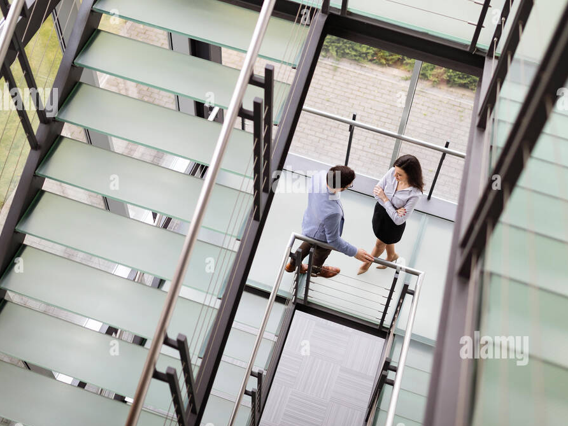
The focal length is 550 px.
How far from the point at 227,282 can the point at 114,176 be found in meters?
0.88

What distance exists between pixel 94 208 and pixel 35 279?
0.48 m

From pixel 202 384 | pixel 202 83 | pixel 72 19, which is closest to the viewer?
pixel 202 384

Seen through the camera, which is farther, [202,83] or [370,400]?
[370,400]

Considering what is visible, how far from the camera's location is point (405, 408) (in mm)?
4379

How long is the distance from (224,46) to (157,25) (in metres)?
0.40

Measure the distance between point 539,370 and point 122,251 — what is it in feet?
7.37

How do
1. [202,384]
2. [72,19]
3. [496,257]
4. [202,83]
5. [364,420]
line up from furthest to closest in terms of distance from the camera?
[364,420] → [72,19] → [202,83] → [202,384] → [496,257]

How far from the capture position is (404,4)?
311 centimetres

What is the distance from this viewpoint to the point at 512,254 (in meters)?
1.33

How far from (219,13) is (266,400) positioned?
10.8ft

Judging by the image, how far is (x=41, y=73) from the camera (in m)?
3.78

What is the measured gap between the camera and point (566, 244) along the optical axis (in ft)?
4.72

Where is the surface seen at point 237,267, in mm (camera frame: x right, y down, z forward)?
(-223, 263, 2703)

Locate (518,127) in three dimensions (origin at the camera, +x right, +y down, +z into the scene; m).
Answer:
(0.54, -0.20, 1.25)

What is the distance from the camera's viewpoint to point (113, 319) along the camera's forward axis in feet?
9.44

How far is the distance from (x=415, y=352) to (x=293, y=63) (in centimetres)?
297

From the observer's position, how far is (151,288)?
300cm

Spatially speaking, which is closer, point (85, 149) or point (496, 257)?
point (496, 257)

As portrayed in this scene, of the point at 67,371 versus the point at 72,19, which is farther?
the point at 72,19

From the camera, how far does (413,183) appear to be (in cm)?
365

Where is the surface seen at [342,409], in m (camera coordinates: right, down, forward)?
(0.56, 1.84, 5.18)

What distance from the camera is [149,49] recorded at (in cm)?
316
